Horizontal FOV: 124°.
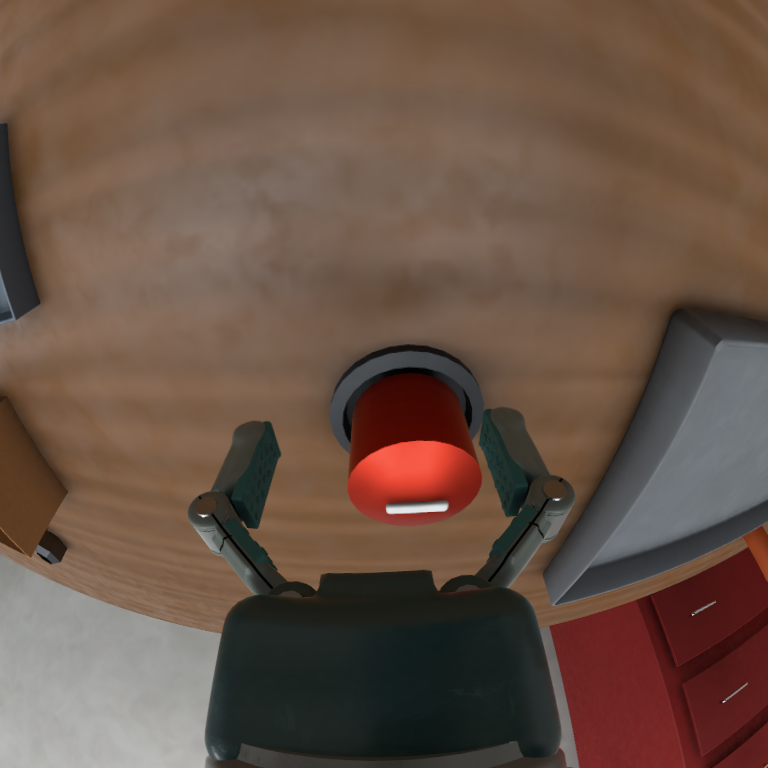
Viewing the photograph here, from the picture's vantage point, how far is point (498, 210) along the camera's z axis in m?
0.15

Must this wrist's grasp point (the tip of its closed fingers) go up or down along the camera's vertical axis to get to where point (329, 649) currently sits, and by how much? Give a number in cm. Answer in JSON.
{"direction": "down", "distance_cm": 2.5}

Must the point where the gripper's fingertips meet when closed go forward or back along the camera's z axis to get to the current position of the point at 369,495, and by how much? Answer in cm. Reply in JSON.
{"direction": "forward", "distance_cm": 4.8}

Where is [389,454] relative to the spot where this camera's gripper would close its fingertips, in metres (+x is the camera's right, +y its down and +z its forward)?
(0.005, 0.015, 0.036)

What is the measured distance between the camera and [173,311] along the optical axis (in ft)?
0.59

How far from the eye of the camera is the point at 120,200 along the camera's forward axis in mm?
140

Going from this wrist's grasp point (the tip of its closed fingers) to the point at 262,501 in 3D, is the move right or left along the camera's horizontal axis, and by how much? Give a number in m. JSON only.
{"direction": "left", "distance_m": 0.035}

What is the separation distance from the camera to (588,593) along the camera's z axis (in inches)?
13.46

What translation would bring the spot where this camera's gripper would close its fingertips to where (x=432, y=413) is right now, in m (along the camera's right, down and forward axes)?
(0.026, -0.002, 0.051)

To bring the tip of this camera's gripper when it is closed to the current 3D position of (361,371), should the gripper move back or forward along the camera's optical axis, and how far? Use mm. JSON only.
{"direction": "forward", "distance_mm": 77}

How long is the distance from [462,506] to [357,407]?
0.08 metres

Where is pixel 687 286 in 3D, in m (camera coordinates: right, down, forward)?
(0.205, -0.066, 0.172)

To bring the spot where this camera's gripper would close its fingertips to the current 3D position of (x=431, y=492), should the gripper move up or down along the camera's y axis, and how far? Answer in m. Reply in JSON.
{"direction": "down", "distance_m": 0.035}

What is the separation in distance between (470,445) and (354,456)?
5.7cm

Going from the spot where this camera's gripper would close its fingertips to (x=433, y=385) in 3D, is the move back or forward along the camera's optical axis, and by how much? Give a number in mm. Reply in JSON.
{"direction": "forward", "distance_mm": 73}

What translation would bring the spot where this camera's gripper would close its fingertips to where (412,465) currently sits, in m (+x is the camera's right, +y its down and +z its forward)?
(0.015, 0.020, 0.037)

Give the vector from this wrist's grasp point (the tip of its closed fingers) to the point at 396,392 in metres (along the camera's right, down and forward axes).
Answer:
(0.009, -0.012, 0.066)

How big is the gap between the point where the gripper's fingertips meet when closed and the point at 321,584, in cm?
6.5

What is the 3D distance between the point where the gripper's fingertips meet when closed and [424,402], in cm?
6.2

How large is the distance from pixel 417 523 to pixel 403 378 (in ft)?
0.27
